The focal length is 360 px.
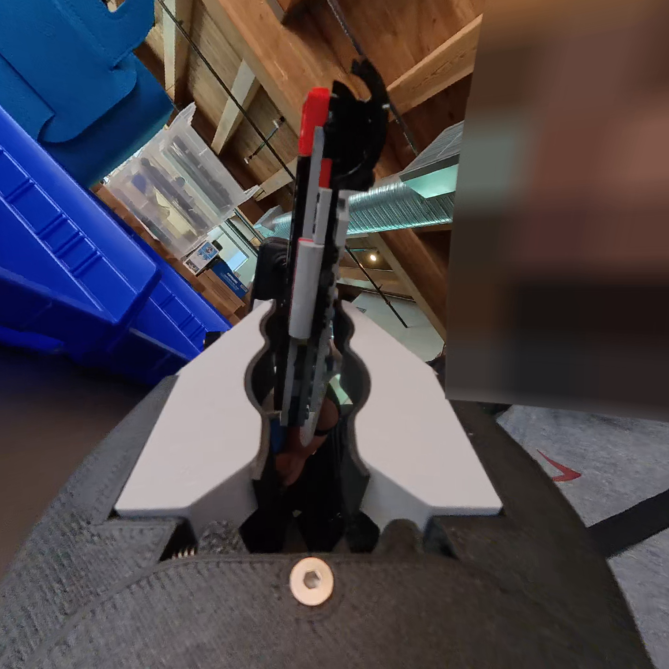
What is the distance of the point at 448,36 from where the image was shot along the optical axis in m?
2.702

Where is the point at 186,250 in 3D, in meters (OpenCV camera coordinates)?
(-0.679, -0.375, 1.560)

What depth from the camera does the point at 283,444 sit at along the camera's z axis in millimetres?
224

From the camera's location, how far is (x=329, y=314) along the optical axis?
131mm

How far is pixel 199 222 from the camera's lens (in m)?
1.567

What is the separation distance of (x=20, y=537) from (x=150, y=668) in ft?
0.448

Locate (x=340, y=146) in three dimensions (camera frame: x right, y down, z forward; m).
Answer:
(0.001, -0.054, 0.105)

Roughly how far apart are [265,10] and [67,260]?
4.195 metres

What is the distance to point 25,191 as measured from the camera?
0.901ft

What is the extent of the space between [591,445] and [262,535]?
24.9 centimetres

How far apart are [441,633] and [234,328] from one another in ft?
0.291

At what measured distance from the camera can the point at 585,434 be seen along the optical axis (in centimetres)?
25.7

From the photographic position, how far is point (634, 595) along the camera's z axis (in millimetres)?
190

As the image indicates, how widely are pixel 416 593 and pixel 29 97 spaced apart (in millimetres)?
568

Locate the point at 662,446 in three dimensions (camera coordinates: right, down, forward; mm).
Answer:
(193, 67, 226)

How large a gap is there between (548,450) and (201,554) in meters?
0.277

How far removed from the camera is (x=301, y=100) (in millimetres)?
3543

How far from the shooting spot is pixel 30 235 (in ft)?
0.864
